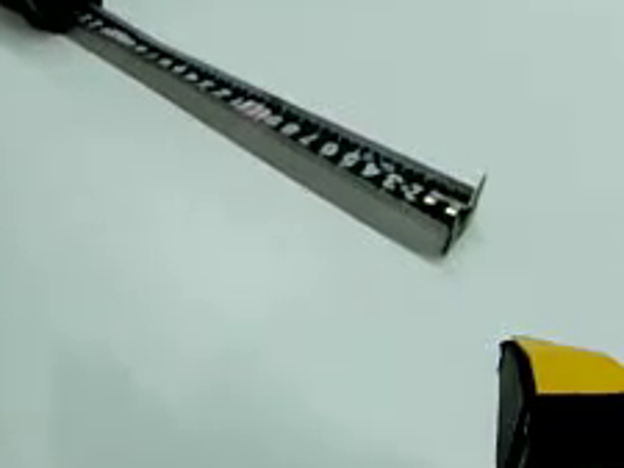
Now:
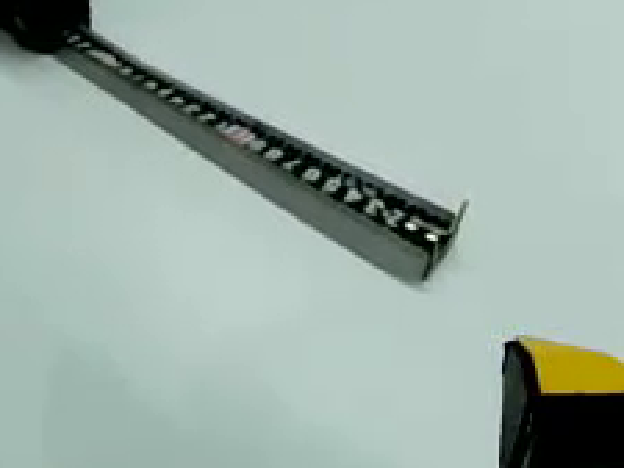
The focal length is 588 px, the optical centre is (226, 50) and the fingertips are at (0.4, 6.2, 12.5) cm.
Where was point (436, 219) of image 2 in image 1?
[455, 193]
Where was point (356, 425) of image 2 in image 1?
[372, 406]
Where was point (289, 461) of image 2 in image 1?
[304, 445]
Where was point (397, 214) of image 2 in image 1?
[416, 188]
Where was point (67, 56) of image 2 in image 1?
[80, 35]
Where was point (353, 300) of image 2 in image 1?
[368, 280]
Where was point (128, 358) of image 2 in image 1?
[141, 342]
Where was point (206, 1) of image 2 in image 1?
out of view
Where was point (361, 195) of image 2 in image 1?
[379, 169]
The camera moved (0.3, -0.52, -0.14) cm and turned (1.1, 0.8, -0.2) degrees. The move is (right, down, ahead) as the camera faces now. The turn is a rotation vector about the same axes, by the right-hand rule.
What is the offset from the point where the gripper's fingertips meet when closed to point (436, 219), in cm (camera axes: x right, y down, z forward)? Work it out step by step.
In image 1: (455, 193)
Lens distortion: significant, but it mostly cancels in the depth
Without the rotation = (455, 193) rotated by (-1.1, -0.8, 0.2) degrees = (446, 205)
Shift in y = 205 − 219 = -14 px
Pixels from centre = 205 − 50 = 155 px
Depth = (focal length × move down − pixels from centre × move ahead) ÷ shift = (588 × (-0.52) − 155 × (-0.14)) ÷ (-14) = (-305.76 − (-21.7)) ÷ (-14) = -284.06 ÷ (-14) = 20.3 cm
Right of the camera ≈ 7.8 cm
Down from the camera ≈ 6.3 cm
From the fingertips = (right, down, depth) − fingertips = (7.8, 6.3, 20.3) − (0.4, 6.2, 12.5) = (7.4, 0.1, 7.8) cm
Is that point where the fingertips would close? no
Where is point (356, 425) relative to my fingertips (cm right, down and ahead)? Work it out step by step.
In image 1: (372, 406)
Lens distortion: too large to triangulate
Estimated depth ≈ 15.4 cm
Right of the camera ≈ 4.1 cm
Down from the camera ≈ 11.7 cm
From the fingertips = (right, down, depth) − fingertips = (4.1, 11.7, 15.4) − (0.4, 6.2, 12.5) = (3.7, 5.5, 2.9) cm
Is that point where the fingertips would close? no
